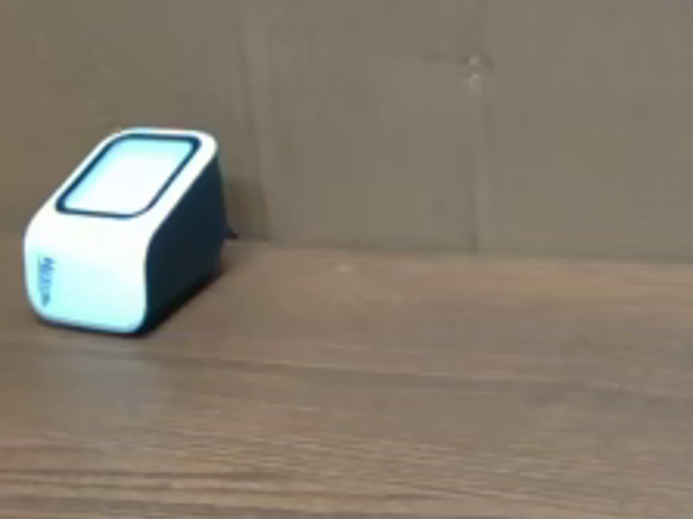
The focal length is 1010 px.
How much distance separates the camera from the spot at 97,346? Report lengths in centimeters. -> 58.0 centimeters or so.
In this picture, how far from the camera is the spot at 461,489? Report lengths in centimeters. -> Roughly 42.4 centimeters.
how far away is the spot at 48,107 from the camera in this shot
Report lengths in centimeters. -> About 73.9 centimeters from the camera.
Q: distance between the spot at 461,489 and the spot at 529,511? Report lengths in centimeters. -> 3.1 centimeters
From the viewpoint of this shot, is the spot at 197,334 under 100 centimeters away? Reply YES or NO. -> YES
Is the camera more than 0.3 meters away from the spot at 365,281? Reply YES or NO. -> YES
